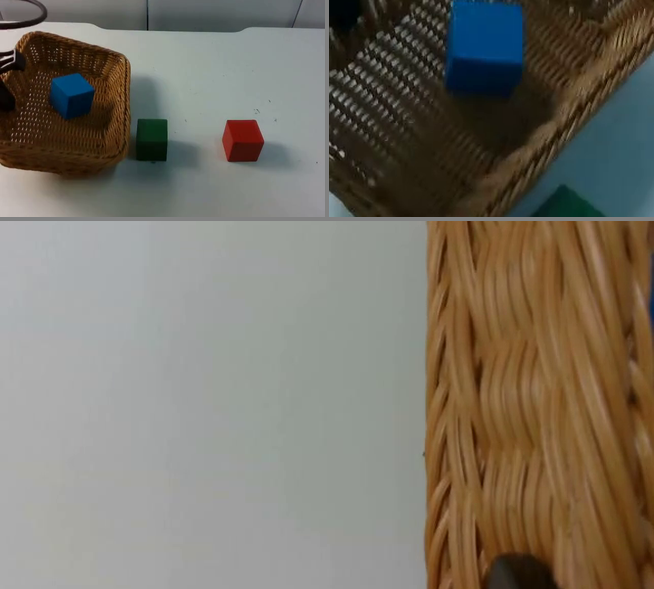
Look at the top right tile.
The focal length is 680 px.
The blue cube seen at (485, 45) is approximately 5.7 cm in width.
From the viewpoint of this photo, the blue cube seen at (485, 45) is 50.4 cm away.
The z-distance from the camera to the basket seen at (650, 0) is 52.1 cm.
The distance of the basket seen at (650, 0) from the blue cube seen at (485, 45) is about 13.1 cm.
